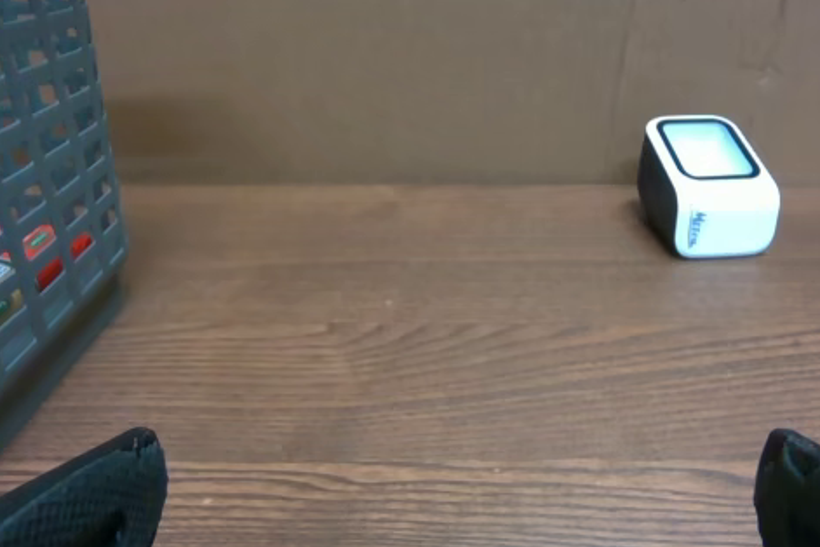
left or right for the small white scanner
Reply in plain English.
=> Pretty sure it's right.
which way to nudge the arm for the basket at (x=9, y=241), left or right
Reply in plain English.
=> The basket? left.
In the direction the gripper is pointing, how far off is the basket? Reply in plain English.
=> It's 20.0 cm.
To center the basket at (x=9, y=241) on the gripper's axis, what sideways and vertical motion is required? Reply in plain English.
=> Go 23.4 cm left and 4.9 cm down.
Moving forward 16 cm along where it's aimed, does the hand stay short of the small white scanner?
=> Yes
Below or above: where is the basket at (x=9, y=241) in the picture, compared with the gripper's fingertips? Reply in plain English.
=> In the picture, the basket at (x=9, y=241) is above the gripper's fingertips.
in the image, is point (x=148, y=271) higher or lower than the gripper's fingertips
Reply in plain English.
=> Point (x=148, y=271) is higher in the image.
